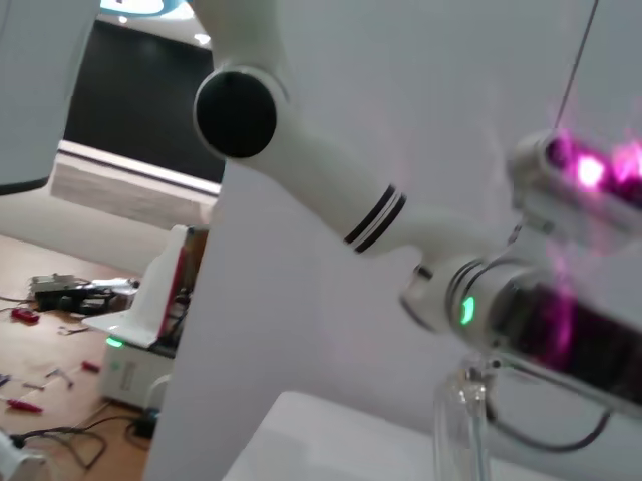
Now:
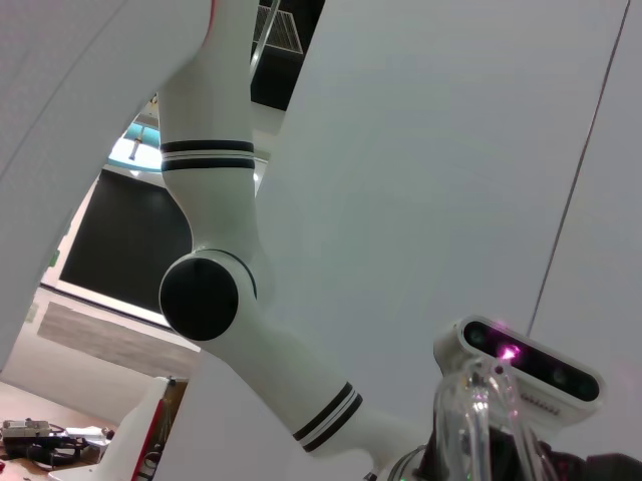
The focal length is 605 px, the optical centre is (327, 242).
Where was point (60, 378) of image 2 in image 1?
[79, 235]
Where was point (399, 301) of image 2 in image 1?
[418, 127]
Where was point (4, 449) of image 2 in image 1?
[36, 302]
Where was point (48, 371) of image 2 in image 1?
[66, 229]
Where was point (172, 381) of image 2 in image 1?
[190, 229]
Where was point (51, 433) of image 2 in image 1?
[79, 285]
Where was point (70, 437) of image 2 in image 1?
[98, 288]
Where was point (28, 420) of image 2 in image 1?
[55, 275]
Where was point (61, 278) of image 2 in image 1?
[65, 138]
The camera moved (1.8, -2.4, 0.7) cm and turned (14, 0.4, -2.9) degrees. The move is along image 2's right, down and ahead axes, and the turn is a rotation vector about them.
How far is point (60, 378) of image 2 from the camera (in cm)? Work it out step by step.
Same point in image 1: (79, 235)
Lens distortion: small
Corrected for the turn = (79, 235) rotated by (-14, -0.4, 2.9) degrees = (65, 372)
Parallax in y = 372 - 378 = -6 px, too small to triangulate
Estimated depth ≈ 372.5 cm
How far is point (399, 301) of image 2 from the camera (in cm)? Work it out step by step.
Same point in image 1: (418, 127)
Lens distortion: small
Corrected for the turn = (418, 127) rotated by (-14, -0.4, 2.9) degrees = (414, 281)
Parallax in y = 281 - 301 = -20 px
Pixels from centre = 281 - 242 = 39 px
Depth = (focal length * move down - pixels from centre * move ahead) / parallax = (605 * (-2.4) - 39 * 0.7) / (-20) = (-1452 - 27.3) / (-20) = -1479.3 / (-20) = 74.0 cm
